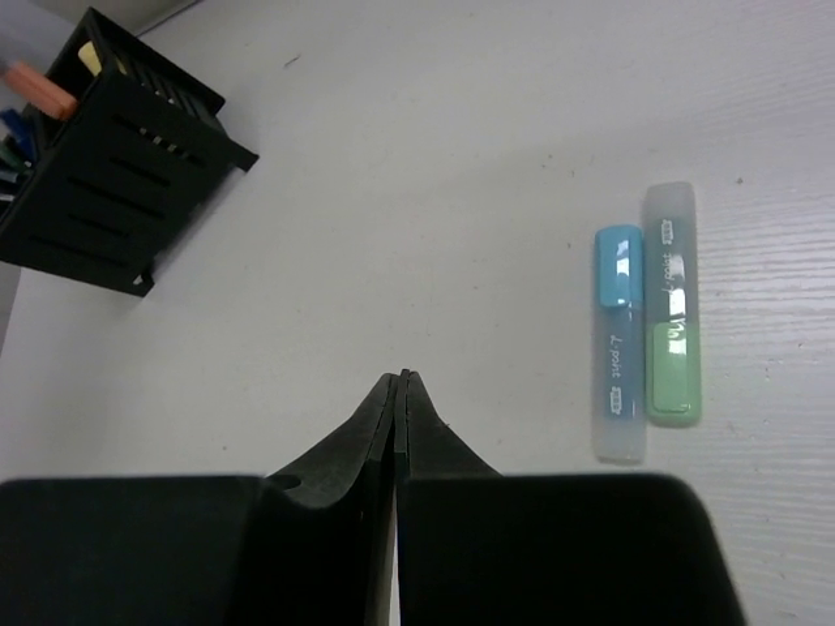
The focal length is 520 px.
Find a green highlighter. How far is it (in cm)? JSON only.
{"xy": [672, 320], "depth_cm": 23.9}
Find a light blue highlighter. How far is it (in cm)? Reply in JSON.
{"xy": [620, 342], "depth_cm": 25.0}
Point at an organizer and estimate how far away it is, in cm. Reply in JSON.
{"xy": [115, 176], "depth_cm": 40.0}
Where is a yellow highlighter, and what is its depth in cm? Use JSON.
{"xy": [88, 56], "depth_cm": 39.6}
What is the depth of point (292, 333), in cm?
38.6
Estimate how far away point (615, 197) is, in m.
0.280
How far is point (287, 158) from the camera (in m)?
0.435
